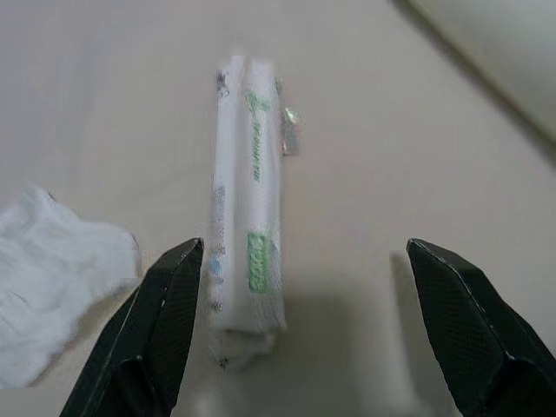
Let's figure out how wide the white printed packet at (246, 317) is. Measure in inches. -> Best guess: 1.0 in.
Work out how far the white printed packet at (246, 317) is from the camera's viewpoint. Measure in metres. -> It's 0.118 m away.
